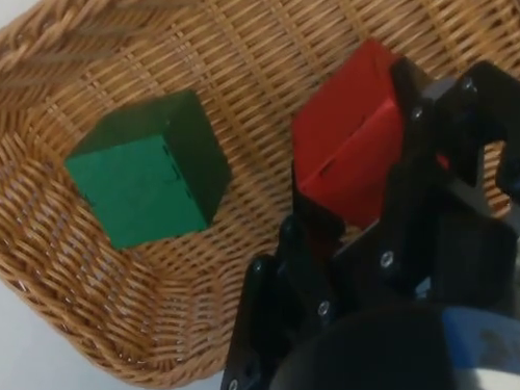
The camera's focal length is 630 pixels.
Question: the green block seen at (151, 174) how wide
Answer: 6.8 centimeters.

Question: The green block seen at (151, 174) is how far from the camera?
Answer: 26.9 centimeters.

